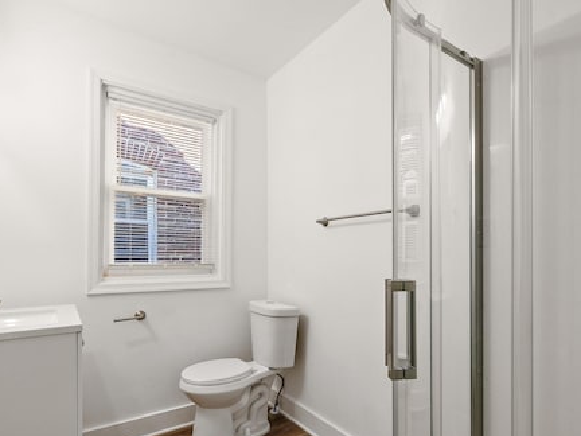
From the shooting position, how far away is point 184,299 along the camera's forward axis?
7.18ft

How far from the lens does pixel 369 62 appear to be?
5.97 ft

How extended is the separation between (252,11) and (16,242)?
171cm

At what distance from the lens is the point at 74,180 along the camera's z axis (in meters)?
1.95

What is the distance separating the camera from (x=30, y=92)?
1.86m

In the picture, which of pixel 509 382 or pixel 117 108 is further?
pixel 117 108

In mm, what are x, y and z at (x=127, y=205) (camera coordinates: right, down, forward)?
(-998, -70, 2159)

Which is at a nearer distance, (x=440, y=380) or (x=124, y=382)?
(x=440, y=380)

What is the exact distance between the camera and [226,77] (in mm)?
2483

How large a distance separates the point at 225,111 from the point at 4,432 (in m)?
2.02

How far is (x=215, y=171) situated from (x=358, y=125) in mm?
1058

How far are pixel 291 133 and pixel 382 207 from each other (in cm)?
96

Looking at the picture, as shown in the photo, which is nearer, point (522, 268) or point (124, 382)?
point (522, 268)

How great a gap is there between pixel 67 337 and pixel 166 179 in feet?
4.11

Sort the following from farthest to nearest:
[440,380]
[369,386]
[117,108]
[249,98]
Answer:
1. [249,98]
2. [117,108]
3. [369,386]
4. [440,380]

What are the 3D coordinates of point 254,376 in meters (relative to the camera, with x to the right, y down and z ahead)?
(-0.20, 0.91, 1.94)

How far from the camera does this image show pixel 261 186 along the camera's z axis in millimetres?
2557

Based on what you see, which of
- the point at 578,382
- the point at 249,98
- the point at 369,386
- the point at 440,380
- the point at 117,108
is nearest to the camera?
the point at 578,382

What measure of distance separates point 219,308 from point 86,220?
953 millimetres

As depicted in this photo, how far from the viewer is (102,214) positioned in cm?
206

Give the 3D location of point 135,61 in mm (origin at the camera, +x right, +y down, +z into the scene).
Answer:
(-923, -923, 2169)

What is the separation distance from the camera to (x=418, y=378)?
2.95 feet

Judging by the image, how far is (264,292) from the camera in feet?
8.23
